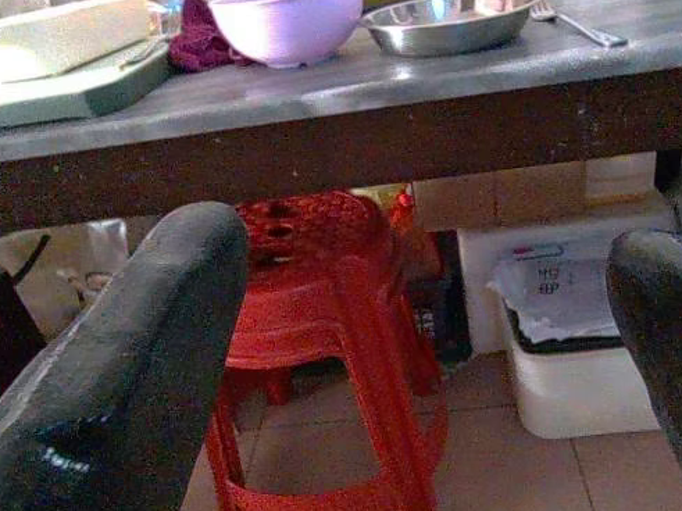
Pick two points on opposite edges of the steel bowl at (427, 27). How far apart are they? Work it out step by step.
Actual size ≈ 12.5 cm
Edge pixels: (373, 35), (528, 13)
Size in the image = sqrt((528 - 373)^2 + (35 - 13)^2) = 157 px
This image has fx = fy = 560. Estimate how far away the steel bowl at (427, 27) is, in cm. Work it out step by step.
Depth = focal length * actual size / size in the image = 560 * 12.5 / 157 = 44.6 cm
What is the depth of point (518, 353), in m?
0.84
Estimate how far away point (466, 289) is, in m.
1.03
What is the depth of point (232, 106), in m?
0.42
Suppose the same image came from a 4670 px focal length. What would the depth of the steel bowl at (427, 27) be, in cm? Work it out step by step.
Depth = focal length * actual size / size in the image = 4670 * 12.5 / 157 = 371.8 cm
